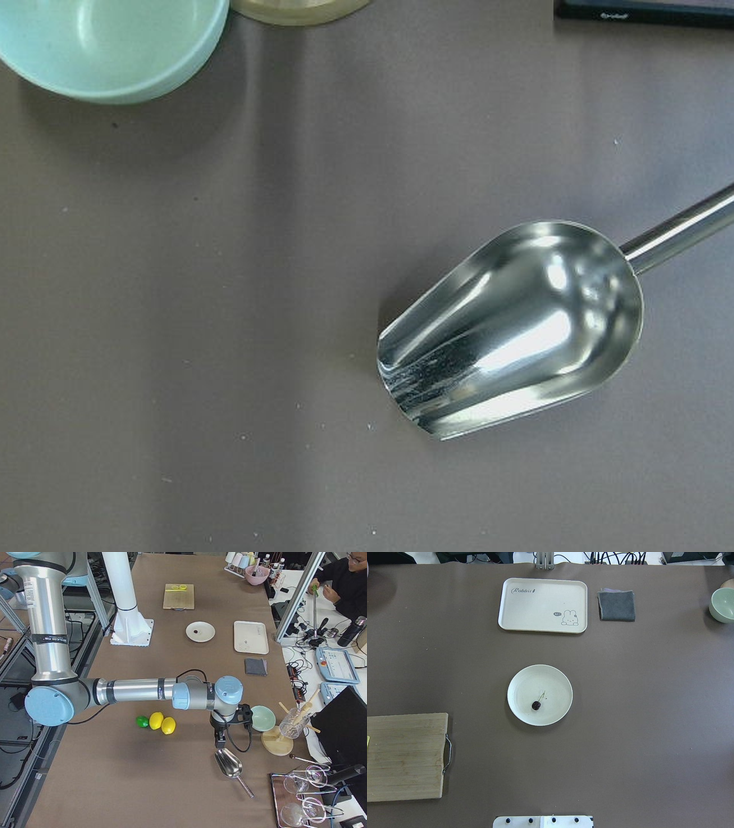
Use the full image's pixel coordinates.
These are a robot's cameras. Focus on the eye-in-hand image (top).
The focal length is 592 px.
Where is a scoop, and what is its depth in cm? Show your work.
Location: (518, 327)
Edge pixels: (566, 220), (618, 369)
Size in pixels = √((618 - 566)² + (369 - 220)²) = 158 px
Actual size ≈ 8.5 cm
Depth = focal length · actual size / size in pixels = 592 · 8.5 / 158 = 31.8 cm
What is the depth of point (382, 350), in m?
0.34
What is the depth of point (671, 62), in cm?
35.6
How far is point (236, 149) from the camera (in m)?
0.35
